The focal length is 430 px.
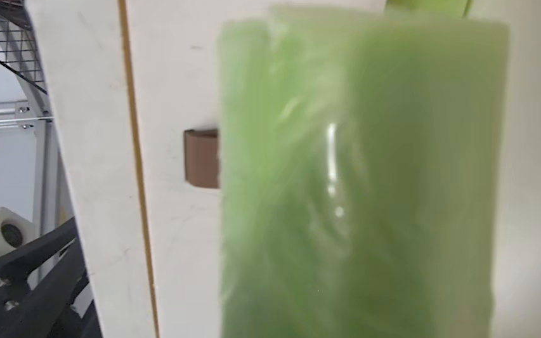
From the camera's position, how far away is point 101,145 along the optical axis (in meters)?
0.14

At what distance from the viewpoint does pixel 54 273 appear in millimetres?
262

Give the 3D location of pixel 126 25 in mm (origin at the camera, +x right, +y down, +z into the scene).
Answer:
(-36, -36, 115)

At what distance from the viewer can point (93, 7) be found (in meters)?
0.11

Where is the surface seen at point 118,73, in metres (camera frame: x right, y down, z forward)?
(-0.040, -0.025, 0.122)

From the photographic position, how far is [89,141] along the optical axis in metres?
0.13

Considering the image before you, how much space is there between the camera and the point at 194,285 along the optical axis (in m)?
0.19

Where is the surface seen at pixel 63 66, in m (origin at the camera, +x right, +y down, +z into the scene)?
(-0.052, -0.026, 0.117)

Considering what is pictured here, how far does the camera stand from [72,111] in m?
0.13

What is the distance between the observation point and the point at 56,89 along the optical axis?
0.12 metres

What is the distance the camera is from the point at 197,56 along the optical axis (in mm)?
124

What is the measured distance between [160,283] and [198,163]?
0.06 meters

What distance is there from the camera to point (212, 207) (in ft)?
0.54
